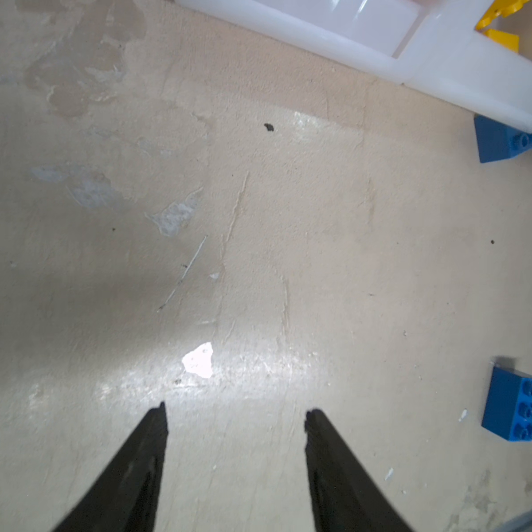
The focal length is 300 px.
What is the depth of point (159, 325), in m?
0.145
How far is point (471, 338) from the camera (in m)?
0.230
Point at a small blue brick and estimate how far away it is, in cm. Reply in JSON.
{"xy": [516, 390], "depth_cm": 22.6}
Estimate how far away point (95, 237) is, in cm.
13.3
